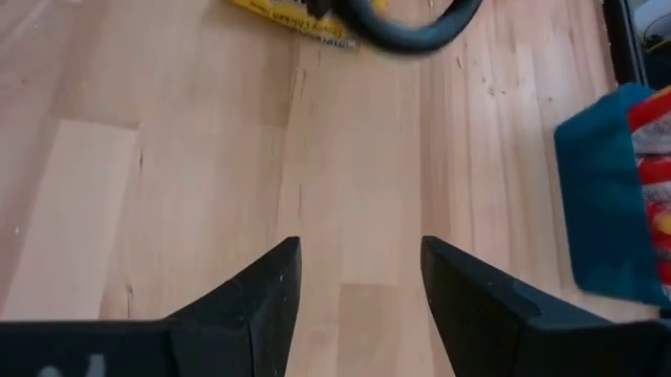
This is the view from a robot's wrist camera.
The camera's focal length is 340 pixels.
[request] Which side of the red Maruchan noodle packet near column 648, row 114 is the inner side, facing the yellow packet near column 306, row 22, in the image, right or left?
[reply] left
[request] If I stand where the camera is, which way do I move my hand to go from the yellow packet near column 306, row 22 to the red Maruchan noodle packet near column 648, row 114, left or right?
[reply] right
[request] Reading the photo as a north-up map, which of the yellow packet near column 306, row 22 or the red Maruchan noodle packet near column 648, row 114 would you reach first when walking in from its northern edge?
[reply] the yellow packet
